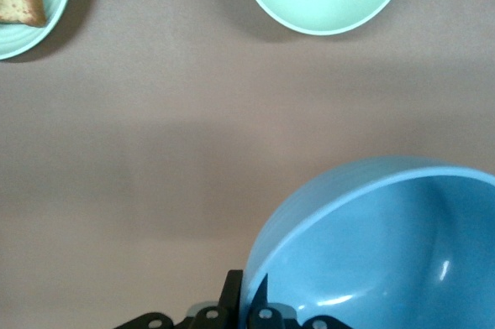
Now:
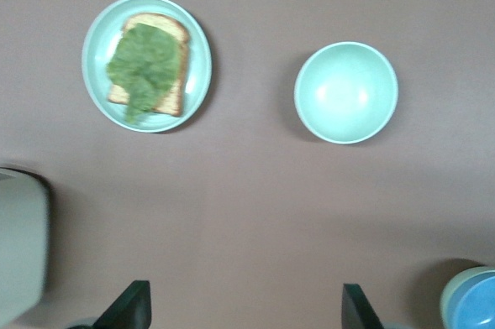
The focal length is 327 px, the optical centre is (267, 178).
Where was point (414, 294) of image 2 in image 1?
hidden
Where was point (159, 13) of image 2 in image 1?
out of view
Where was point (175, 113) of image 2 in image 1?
[32, 19]
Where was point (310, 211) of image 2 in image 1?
[287, 151]
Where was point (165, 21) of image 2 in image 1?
out of view
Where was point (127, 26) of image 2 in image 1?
out of view
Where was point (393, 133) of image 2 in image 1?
[403, 11]
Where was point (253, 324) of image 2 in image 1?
hidden
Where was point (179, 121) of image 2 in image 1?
[42, 33]
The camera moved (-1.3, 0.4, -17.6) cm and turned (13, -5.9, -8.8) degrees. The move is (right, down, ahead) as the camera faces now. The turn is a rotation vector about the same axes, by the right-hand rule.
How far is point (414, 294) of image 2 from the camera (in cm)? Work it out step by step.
Match in image 1: hidden, so can't triangulate
Estimated depth ≈ 52.8 cm
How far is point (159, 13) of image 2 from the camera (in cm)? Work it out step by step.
Match in image 1: out of view, so can't triangulate
Estimated depth ≈ 48.6 cm
